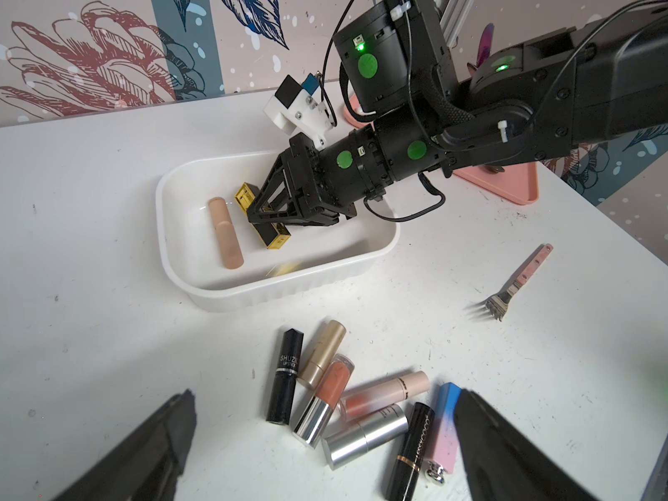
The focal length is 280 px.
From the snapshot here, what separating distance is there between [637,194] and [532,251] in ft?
1.05

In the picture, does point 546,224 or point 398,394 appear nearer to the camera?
point 398,394

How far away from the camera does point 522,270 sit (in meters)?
0.41

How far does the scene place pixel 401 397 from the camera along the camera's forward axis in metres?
0.28

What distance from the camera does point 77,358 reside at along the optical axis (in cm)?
24.1

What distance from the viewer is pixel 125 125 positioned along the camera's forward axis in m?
0.40

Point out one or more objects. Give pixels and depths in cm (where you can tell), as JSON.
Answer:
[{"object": "white storage box", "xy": [277, 290]}, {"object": "fork", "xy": [511, 286], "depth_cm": 39.0}, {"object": "beige lipstick", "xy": [226, 232], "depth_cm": 31.8}, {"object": "square black-and-gold lipstick", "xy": [277, 236], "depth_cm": 30.1}]

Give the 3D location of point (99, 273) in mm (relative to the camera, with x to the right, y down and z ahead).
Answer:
(-242, 22, 282)

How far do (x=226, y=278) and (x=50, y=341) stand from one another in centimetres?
15.5

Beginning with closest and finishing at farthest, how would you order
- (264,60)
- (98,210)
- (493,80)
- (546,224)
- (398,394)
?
(493,80) < (398,394) < (98,210) < (546,224) < (264,60)

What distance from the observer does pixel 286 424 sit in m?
0.24

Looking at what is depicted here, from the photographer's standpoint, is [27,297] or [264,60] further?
[264,60]

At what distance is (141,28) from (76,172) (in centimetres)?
22.9

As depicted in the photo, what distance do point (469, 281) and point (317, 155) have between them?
0.27 m

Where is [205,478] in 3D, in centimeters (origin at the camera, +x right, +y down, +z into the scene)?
(-10.1, 16.7, 22.0)

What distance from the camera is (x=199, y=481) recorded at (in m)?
0.22

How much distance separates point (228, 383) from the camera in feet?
0.85

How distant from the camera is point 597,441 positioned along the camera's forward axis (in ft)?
1.02
